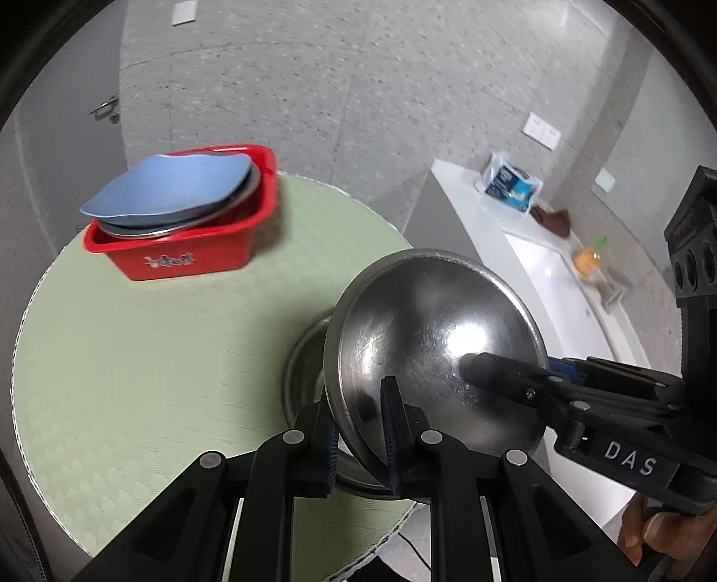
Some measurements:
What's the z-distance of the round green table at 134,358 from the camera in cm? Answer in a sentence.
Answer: The round green table at 134,358 sits about 23.1 cm away.
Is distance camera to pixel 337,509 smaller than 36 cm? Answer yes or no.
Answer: Yes.
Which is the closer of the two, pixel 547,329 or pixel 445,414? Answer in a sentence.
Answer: The nearer one is pixel 445,414.
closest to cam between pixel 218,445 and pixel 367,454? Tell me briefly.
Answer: Looks like pixel 367,454.
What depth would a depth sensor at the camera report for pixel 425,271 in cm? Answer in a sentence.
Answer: That's 14.8 cm.
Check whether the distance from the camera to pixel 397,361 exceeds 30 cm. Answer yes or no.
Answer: No.
